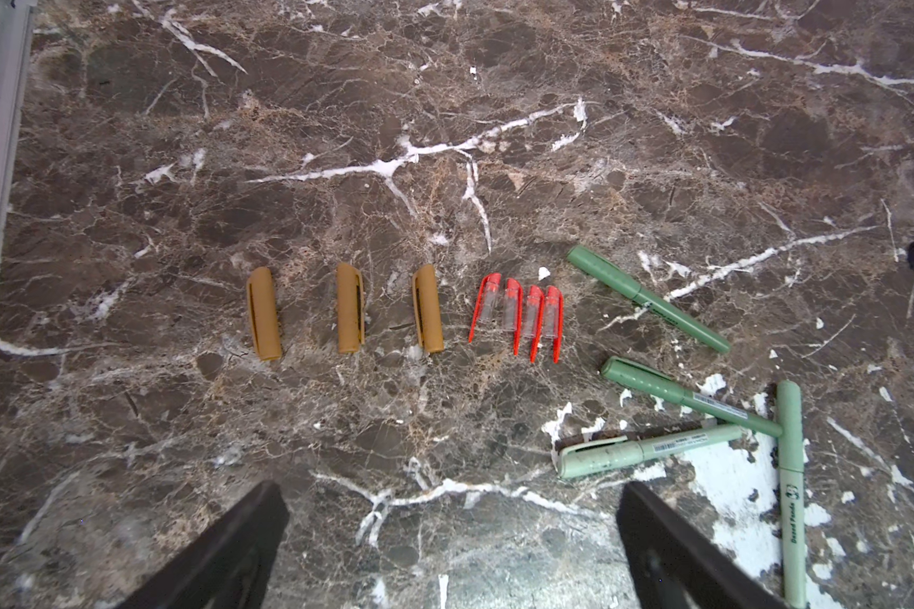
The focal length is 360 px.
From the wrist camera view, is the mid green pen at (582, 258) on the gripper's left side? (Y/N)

N

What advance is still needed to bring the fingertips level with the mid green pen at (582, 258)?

Something like 18.7 centimeters.

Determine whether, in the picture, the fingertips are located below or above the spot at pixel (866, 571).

The fingertips appear above the spot at pixel (866, 571) in the picture.

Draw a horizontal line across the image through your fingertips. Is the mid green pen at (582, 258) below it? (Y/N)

N.

